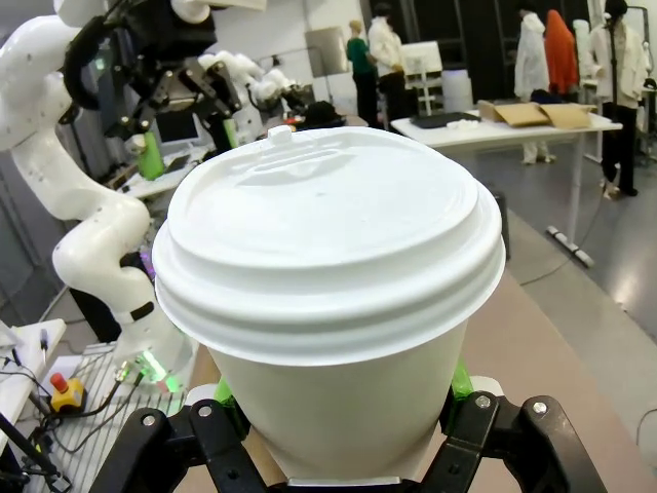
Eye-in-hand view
Q1. Please tell me the depth of point x=282, y=29 as seen from the camera.
A1. 209.0 in

Q2. Let me know the depth of the white paper cup at x=339, y=410.
A2. 3.1 in

Q3. Does the camera see point x=417, y=271 at a greater distance than point x=602, y=313? Answer yes or no.
A3. No

Q4. What is the distance between the camera and point x=249, y=226?
A4. 2.9 in

Q5. For this image, determine the depth of point x=536, y=188.
A5. 117.6 in

